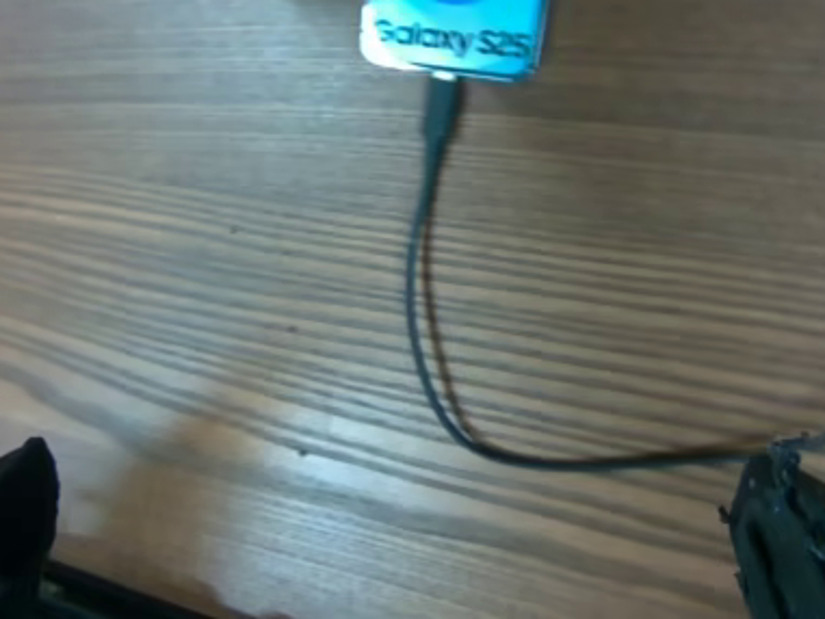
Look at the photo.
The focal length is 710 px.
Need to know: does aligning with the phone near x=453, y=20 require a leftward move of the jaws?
no

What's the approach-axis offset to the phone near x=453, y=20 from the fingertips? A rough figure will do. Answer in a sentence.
Along the gripper's pointing direction, the phone near x=453, y=20 lies ahead of the fingertips by 21 cm.

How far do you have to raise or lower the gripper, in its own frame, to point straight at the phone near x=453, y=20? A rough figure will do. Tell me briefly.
Shift 3 cm up.

